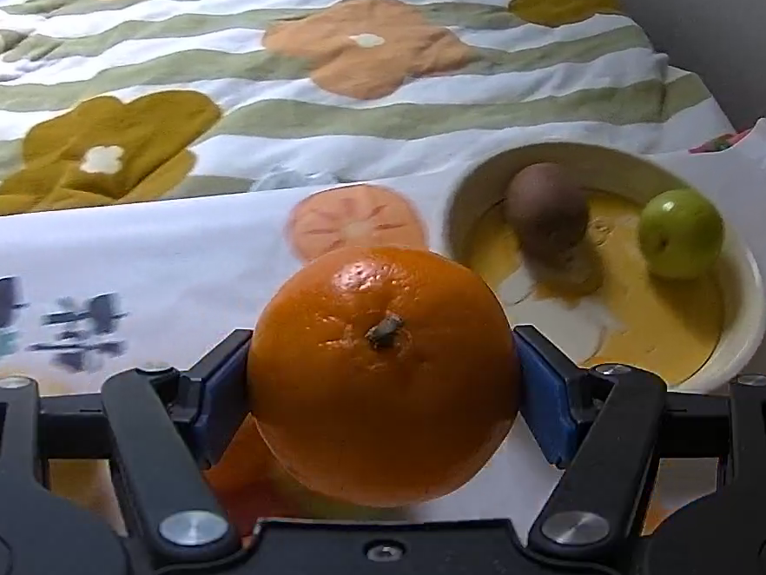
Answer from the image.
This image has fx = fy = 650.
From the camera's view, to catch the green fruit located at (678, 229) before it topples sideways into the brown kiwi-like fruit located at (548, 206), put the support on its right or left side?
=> left
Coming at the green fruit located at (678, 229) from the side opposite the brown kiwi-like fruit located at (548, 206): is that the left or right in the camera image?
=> right
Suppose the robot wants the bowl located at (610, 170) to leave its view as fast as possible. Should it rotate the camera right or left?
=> left
